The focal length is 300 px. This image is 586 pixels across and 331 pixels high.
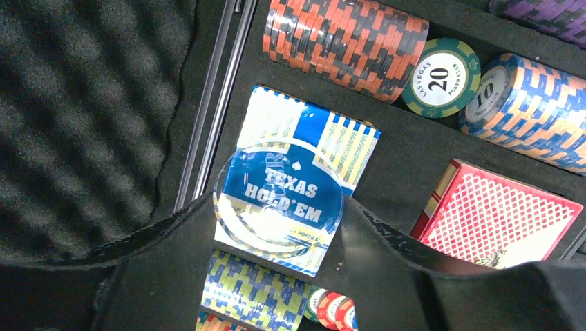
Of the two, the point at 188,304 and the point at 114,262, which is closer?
the point at 114,262

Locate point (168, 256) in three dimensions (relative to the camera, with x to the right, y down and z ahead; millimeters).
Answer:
(-36, 26, 87)

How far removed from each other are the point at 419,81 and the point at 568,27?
0.060 meters

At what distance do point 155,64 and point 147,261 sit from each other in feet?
0.343

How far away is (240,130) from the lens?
15.0 cm

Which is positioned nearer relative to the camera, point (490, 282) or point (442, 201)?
point (490, 282)

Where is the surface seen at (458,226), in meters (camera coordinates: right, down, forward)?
(0.085, 0.030, 0.152)

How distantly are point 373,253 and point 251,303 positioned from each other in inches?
4.27

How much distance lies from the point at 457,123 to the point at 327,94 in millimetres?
72

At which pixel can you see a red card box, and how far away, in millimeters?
(504, 210), 147 millimeters

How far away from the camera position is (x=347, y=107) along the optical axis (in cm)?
14.9

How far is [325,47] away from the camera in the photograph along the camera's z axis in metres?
0.128

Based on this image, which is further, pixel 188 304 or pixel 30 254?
pixel 30 254

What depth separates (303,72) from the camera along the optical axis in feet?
0.479

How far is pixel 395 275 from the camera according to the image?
2.81 inches

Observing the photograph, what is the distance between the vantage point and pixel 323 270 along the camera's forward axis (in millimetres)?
177

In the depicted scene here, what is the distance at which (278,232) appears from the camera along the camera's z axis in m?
0.163

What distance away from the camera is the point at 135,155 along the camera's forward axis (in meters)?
0.157
